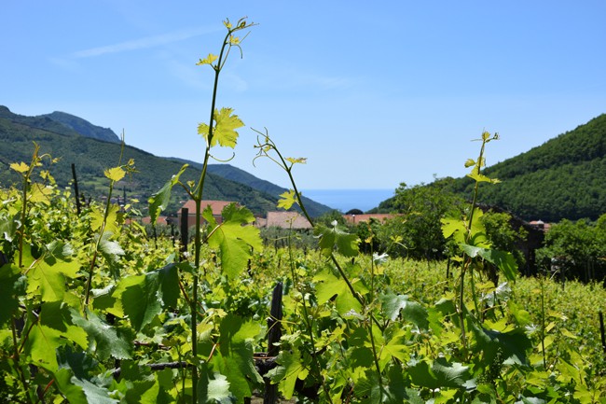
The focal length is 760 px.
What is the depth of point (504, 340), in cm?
301.0
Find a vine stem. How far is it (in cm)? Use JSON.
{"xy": [468, 239], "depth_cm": 301.5}
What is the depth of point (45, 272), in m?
2.998
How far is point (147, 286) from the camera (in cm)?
298.9
